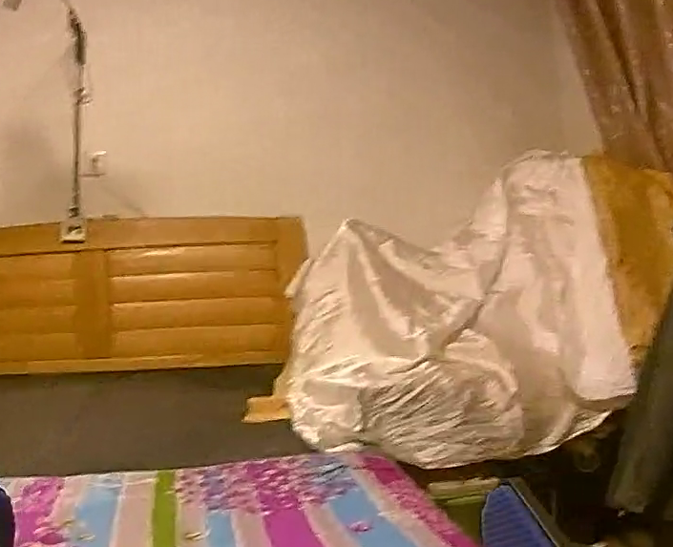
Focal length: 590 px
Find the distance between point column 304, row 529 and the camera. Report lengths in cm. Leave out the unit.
83
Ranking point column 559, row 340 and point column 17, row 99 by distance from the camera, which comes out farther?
point column 17, row 99
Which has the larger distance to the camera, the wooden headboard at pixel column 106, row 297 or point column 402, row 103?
point column 402, row 103
